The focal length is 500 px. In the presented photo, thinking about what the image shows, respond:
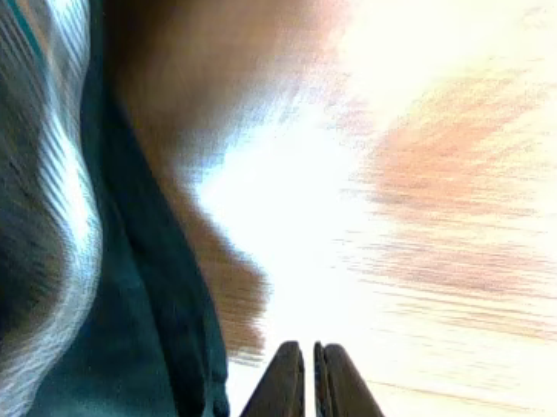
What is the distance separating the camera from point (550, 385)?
0.120m

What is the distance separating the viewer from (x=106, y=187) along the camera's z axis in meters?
0.124

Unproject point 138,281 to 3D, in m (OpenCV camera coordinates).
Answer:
(-0.038, 0.020, 0.140)

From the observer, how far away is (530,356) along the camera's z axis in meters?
0.116

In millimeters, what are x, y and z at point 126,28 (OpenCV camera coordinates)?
(-30, -37, 101)

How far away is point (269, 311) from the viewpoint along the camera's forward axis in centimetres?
13.7

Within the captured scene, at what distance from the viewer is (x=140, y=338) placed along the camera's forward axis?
153mm

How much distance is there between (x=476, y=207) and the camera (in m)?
0.098

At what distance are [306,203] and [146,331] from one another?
2.78 inches

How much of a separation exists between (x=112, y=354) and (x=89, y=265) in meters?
0.035

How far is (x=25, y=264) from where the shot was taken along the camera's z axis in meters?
0.140

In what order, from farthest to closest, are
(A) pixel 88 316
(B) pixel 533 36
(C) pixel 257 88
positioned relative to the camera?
1. (A) pixel 88 316
2. (C) pixel 257 88
3. (B) pixel 533 36

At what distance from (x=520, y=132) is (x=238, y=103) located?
0.055 m

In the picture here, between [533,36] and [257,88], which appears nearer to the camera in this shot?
[533,36]

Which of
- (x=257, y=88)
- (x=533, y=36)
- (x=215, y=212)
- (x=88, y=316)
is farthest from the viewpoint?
(x=88, y=316)

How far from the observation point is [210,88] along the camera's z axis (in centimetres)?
10.3

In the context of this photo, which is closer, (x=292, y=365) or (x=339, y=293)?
(x=292, y=365)

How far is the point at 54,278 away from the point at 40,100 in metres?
0.051

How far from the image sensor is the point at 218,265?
0.437 feet

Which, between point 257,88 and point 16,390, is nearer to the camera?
point 257,88

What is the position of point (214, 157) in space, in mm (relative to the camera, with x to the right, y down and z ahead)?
(-14, -12, 113)

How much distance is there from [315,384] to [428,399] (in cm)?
3.4

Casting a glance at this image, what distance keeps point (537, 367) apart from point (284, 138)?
0.270ft
